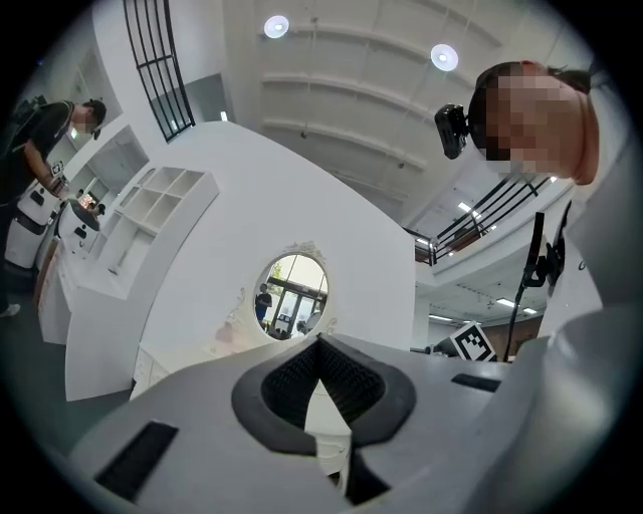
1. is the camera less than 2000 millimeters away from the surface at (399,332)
yes
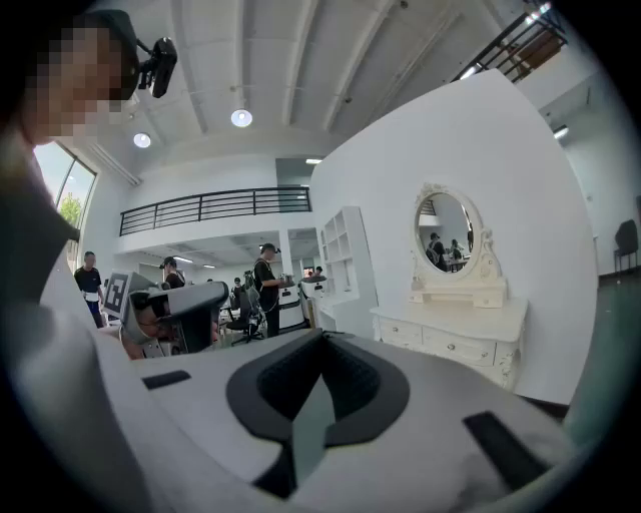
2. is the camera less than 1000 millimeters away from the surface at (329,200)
no
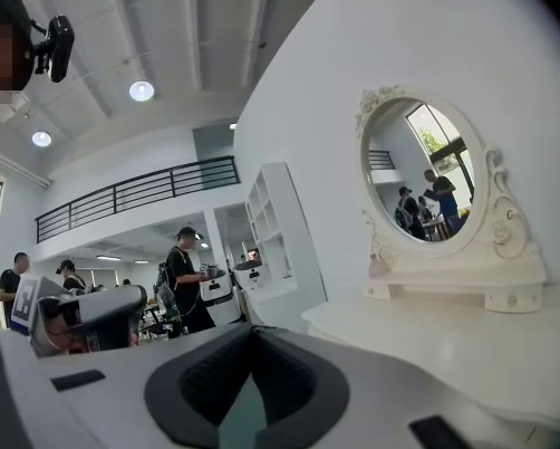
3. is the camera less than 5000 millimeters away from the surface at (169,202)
yes
